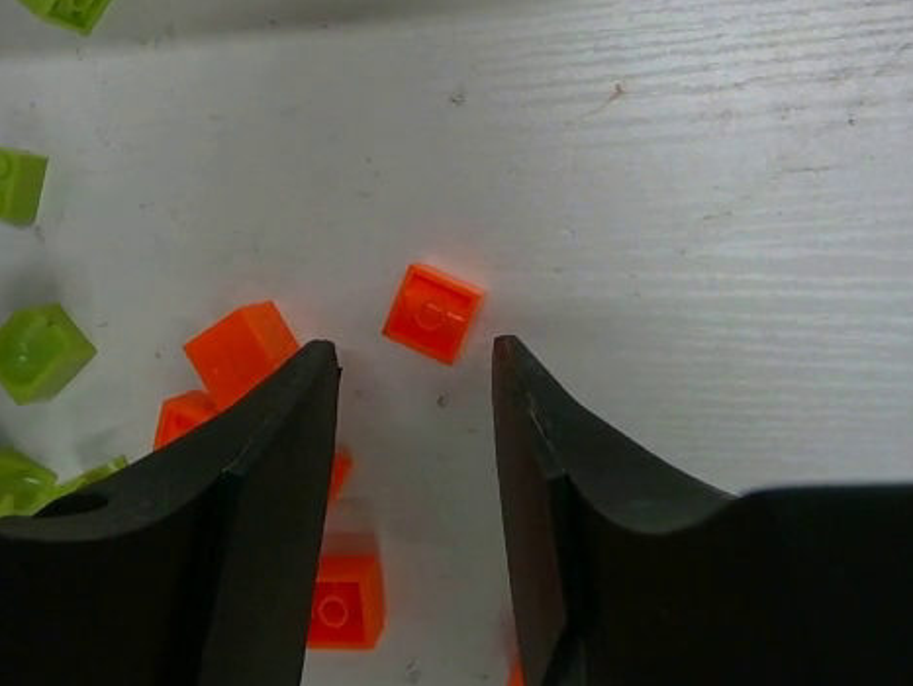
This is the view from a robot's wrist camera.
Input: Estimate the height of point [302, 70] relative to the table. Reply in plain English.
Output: Measured up from the table, point [302, 70] is at 0.0 cm.
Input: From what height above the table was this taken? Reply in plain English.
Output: The camera is 15.9 cm above the table.
